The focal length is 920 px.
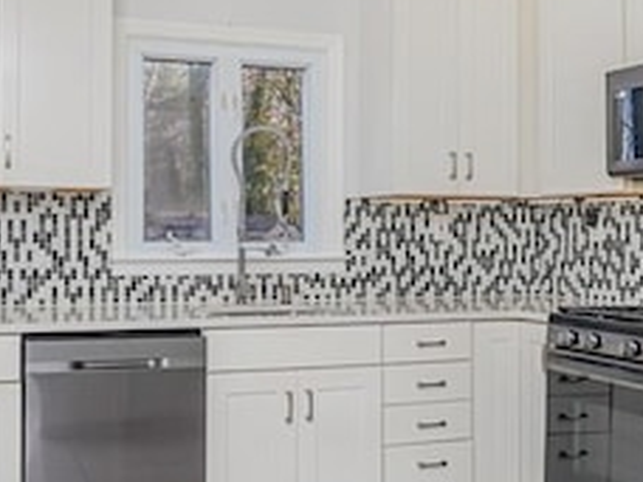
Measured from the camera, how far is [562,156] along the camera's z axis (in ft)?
13.1

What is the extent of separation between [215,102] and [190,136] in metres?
0.19

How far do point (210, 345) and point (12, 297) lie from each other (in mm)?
888

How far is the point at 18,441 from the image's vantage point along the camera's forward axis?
9.84 ft

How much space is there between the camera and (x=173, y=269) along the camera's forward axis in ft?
12.7

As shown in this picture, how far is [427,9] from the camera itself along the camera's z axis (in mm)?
3974

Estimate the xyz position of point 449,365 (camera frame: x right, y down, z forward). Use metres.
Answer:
(0.48, 0.48, 3.71)

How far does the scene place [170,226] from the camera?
3927 mm

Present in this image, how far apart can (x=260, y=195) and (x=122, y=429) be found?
1.36m

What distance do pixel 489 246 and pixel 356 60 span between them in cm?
109

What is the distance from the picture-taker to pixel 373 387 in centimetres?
356

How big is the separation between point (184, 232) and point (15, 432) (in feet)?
4.09

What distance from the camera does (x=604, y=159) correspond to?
3.74 meters

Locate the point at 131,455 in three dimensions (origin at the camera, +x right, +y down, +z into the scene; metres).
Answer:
(-0.66, 0.73, 3.12)

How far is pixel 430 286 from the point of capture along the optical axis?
436 cm

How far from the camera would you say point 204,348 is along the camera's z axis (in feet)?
10.6

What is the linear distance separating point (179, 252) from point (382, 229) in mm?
957

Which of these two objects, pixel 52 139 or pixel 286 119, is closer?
pixel 52 139

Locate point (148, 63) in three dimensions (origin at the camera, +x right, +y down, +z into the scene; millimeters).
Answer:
(-755, -768, 3882)
